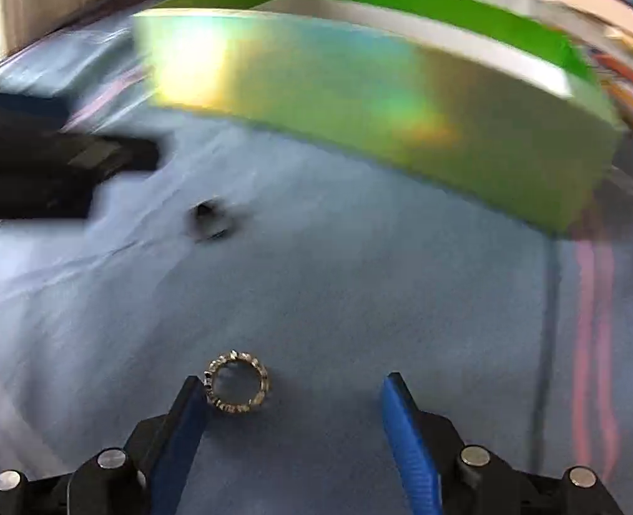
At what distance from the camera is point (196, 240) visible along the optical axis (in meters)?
0.168

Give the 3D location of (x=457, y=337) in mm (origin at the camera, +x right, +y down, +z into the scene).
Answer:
(56, 31, 143)

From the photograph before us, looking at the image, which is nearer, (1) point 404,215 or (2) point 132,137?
(2) point 132,137

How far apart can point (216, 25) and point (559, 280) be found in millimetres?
222

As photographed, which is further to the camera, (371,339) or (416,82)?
(416,82)

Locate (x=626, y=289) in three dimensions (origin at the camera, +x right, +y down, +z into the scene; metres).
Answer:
(0.173, 0.014, 0.162)

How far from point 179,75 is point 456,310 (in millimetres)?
211

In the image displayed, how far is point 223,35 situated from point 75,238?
0.133 meters

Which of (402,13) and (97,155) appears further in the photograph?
(402,13)

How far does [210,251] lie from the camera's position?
0.539ft

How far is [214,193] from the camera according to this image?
0.618 feet

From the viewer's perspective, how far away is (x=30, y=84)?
11.90 inches

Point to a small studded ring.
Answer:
(236, 391)

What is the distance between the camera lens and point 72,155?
78 mm

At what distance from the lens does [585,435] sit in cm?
11.5

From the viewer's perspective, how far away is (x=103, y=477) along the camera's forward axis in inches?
2.34

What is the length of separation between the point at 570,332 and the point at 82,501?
186 mm

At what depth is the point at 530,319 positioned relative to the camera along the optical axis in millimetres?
149
